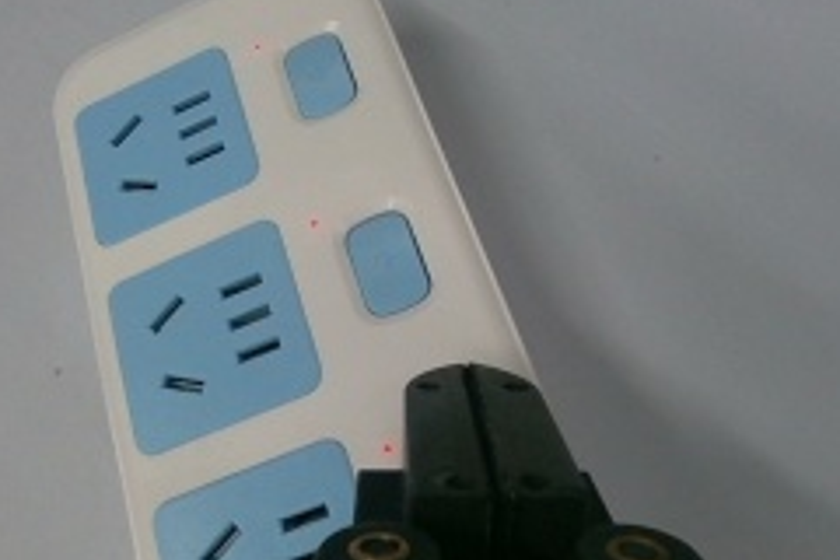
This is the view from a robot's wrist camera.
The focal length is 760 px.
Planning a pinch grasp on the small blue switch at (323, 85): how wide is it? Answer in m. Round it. Somewhere near 0.01m.
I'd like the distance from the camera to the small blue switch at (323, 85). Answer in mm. 139mm or so.
